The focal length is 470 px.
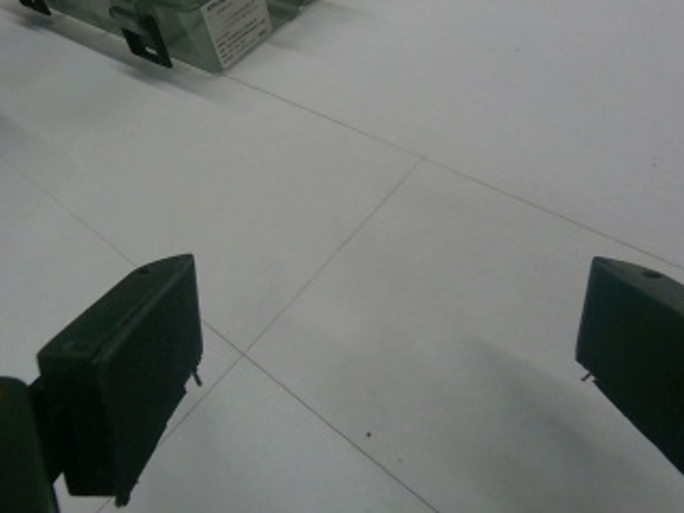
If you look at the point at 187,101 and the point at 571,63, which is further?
the point at 187,101

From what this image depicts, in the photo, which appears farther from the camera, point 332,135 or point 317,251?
point 332,135

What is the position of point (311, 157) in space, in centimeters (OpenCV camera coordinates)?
(-1.2, -3.8, 18.0)

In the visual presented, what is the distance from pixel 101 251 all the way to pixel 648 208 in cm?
18.6

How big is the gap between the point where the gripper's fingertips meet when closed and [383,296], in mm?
30

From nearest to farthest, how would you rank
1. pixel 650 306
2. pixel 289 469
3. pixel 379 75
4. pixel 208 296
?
pixel 650 306
pixel 289 469
pixel 208 296
pixel 379 75

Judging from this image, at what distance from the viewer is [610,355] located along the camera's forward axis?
0.275ft

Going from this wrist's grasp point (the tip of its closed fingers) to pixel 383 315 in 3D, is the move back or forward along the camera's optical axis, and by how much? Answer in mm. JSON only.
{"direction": "forward", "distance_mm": 25}

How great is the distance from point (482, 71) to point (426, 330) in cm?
12.2

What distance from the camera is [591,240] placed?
5.61 inches

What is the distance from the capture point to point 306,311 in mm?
142

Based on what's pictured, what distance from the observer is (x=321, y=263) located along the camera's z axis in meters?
0.151

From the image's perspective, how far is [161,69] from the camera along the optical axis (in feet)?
0.755

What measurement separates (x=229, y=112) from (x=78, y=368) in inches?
6.36

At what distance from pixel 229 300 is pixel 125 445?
82mm

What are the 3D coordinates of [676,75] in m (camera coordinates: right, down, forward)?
(0.130, -0.070, 0.178)

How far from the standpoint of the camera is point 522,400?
118 mm

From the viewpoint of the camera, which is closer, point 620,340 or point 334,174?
point 620,340

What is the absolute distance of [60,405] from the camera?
6.3 centimetres

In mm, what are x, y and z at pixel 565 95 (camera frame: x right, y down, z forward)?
(87, -63, 180)

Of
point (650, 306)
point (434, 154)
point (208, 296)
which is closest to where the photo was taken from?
point (650, 306)

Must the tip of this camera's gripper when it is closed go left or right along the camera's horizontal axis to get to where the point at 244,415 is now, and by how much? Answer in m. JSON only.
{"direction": "left", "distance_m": 0.036}

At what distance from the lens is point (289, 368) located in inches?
5.20

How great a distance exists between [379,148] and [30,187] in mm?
146

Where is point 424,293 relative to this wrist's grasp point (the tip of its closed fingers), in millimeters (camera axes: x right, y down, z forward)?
(15, 5, 27)

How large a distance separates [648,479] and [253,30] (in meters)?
0.225

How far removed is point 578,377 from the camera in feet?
0.394
